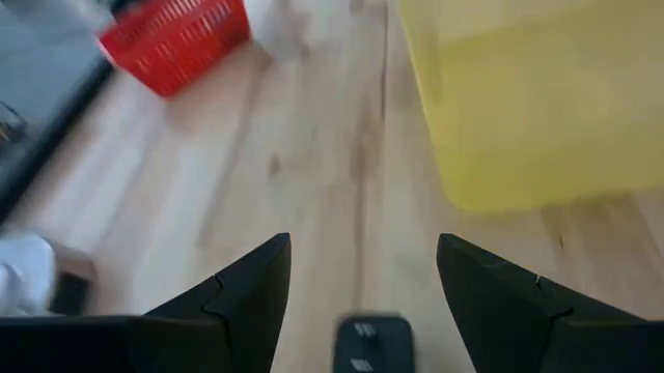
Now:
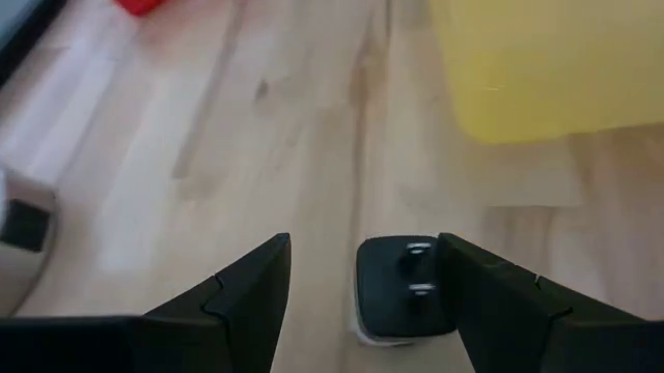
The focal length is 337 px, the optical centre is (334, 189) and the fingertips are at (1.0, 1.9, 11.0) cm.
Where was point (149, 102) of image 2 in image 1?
[176, 176]
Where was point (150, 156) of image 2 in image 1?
[177, 227]
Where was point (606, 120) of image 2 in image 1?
[576, 187]
